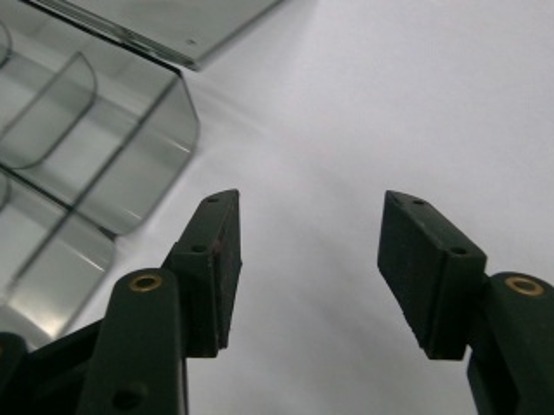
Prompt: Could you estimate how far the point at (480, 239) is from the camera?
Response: The camera is 15.5 centimeters from the point at (480, 239).

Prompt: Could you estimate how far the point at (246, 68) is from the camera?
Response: The camera is 19.0 centimeters from the point at (246, 68).

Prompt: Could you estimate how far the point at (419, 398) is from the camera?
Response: The camera is 13.5 centimeters from the point at (419, 398).

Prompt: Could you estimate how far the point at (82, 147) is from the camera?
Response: The camera is 17.5 centimeters from the point at (82, 147).

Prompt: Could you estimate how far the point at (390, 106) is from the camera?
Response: The camera is 17.9 centimeters from the point at (390, 106).

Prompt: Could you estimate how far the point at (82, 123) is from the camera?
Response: The camera is 18.0 centimeters from the point at (82, 123).

